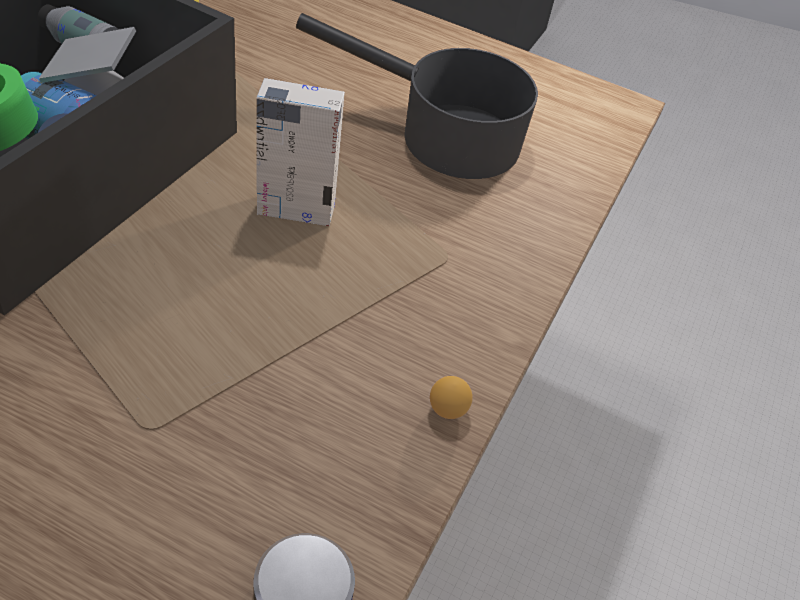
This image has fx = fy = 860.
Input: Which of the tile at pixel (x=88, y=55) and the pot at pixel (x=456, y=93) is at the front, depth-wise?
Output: the tile
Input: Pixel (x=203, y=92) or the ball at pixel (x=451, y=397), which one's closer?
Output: the ball at pixel (x=451, y=397)
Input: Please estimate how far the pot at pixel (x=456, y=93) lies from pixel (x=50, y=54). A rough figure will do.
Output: about 57 centimeters
